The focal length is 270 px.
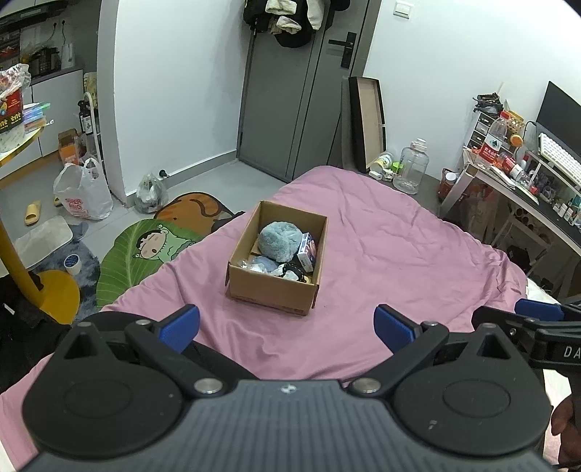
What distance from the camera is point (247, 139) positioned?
183.0 cm

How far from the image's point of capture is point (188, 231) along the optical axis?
127.8 centimetres

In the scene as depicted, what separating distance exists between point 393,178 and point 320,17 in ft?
3.051

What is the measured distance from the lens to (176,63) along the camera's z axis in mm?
1106

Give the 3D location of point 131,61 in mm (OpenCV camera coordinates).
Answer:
(-724, -840, 896)

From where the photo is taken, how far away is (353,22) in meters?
1.031

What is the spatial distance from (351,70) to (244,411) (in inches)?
59.89

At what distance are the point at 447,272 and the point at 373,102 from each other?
0.940m

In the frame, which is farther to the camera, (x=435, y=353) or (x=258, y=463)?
(x=435, y=353)

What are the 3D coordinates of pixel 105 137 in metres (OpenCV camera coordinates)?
(-0.975, -0.558, 1.135)

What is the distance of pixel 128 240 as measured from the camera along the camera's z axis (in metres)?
1.146

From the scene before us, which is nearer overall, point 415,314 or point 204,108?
point 415,314

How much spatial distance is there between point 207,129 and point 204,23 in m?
0.701

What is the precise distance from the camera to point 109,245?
1.108 metres

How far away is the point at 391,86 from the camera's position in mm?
1131

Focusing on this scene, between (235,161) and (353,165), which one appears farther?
(235,161)

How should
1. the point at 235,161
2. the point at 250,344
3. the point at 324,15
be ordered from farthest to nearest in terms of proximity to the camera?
1. the point at 235,161
2. the point at 324,15
3. the point at 250,344

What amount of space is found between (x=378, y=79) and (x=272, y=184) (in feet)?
3.118

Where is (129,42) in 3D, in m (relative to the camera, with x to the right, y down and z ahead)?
(-0.718, -0.907, 0.816)

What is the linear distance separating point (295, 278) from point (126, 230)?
3.572 ft

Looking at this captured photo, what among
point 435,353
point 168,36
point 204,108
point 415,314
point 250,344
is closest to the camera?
point 435,353

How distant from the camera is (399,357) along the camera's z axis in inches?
2.76

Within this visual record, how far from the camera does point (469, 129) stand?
973 millimetres
